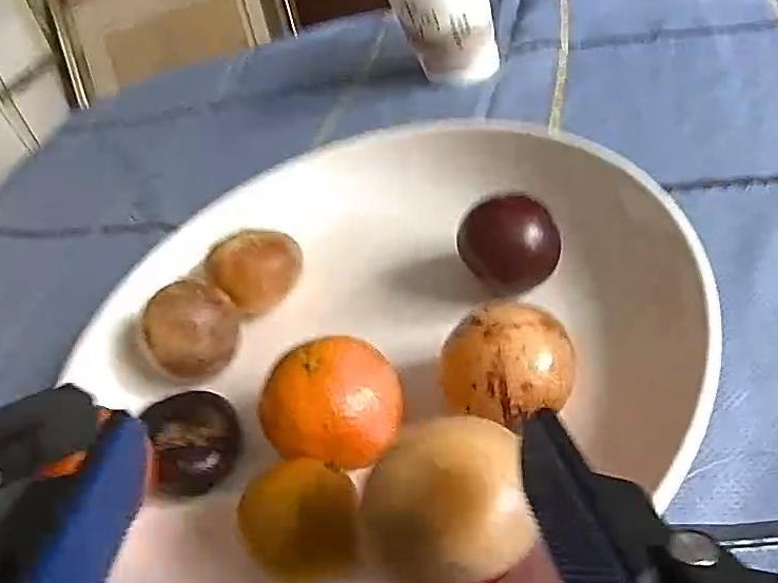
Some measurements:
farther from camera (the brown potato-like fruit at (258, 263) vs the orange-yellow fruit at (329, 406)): brown potato-like fruit
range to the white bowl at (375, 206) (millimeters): 317
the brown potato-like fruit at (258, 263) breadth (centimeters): 3.7
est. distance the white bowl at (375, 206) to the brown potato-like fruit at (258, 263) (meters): 0.070
